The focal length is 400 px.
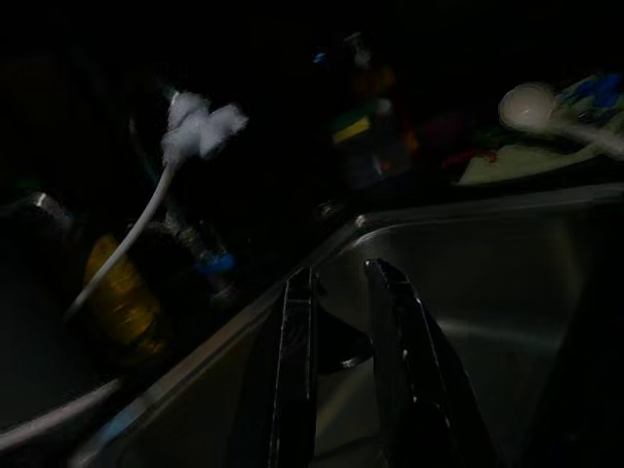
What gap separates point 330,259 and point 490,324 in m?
0.25

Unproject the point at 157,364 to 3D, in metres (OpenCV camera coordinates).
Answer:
(-0.201, 0.170, 0.498)

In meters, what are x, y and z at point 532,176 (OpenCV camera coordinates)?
(0.270, -0.066, 0.494)

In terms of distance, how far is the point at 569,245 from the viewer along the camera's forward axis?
0.46 m

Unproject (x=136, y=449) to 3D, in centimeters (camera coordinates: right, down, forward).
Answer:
(-19.4, 23.7, 42.3)

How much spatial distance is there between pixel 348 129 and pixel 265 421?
2.358 feet

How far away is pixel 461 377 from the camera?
0.07 m

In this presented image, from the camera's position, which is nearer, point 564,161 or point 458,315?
point 564,161

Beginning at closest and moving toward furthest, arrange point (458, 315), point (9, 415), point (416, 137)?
point (9, 415) → point (458, 315) → point (416, 137)

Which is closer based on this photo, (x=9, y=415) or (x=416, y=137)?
(x=9, y=415)

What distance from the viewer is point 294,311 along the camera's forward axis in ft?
0.27

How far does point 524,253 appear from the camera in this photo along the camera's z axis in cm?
50.3

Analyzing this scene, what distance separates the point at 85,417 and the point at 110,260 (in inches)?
6.58

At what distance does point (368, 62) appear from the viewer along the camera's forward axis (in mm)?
747

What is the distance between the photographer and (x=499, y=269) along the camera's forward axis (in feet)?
1.76

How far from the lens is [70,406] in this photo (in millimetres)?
384

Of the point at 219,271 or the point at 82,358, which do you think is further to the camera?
the point at 219,271

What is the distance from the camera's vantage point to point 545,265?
48.9 centimetres

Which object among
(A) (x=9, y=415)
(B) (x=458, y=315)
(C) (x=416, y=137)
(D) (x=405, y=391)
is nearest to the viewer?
(D) (x=405, y=391)

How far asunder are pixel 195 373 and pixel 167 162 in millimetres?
265

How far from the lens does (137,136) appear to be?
1.647 ft

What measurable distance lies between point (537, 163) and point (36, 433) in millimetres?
629

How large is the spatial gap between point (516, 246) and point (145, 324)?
1.629ft
